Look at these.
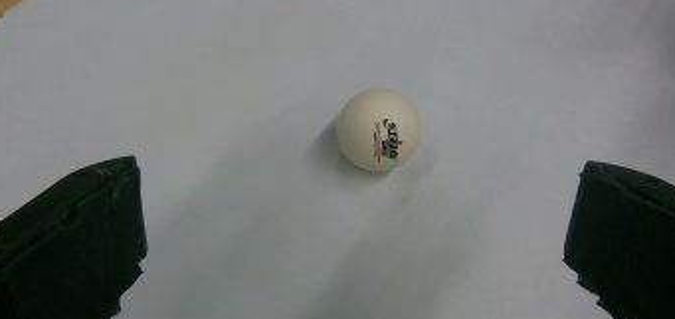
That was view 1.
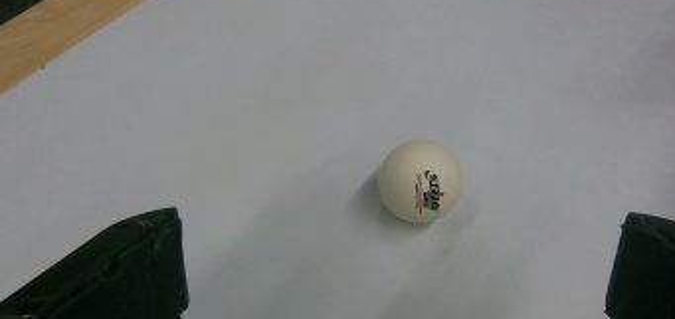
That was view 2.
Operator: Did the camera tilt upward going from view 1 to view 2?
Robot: Yes.
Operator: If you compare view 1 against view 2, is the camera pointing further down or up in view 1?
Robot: Down.
